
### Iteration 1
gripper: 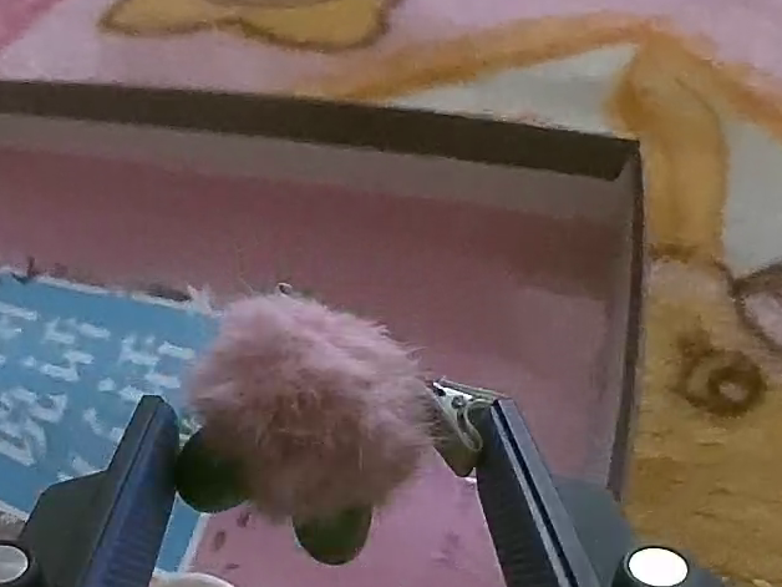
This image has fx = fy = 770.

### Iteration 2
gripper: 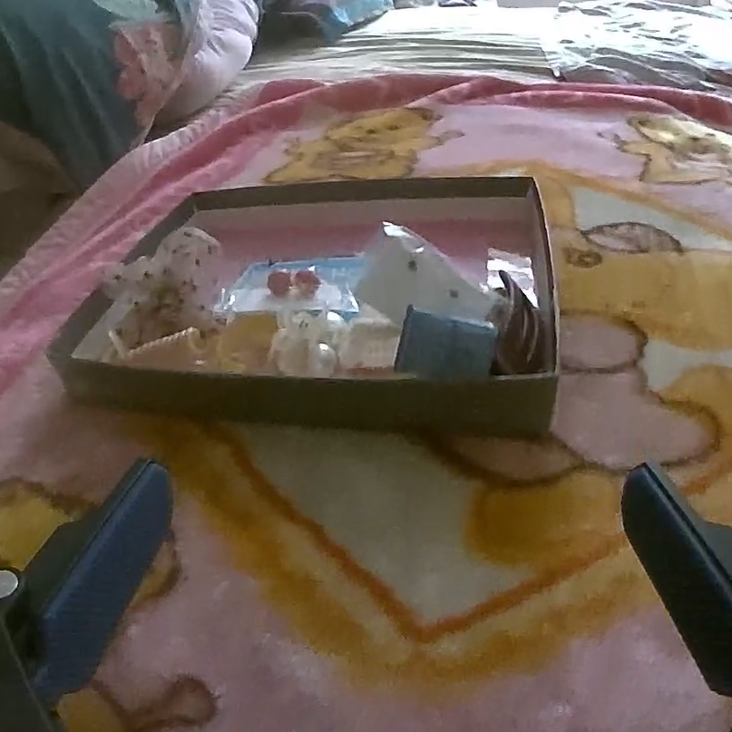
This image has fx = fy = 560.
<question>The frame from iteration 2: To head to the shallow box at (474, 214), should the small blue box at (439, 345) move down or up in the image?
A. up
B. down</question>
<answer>A</answer>
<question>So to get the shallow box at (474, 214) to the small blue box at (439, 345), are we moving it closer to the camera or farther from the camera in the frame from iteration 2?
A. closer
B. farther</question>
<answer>A</answer>
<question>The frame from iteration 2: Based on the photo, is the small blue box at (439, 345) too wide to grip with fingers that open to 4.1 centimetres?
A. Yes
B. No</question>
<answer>B</answer>
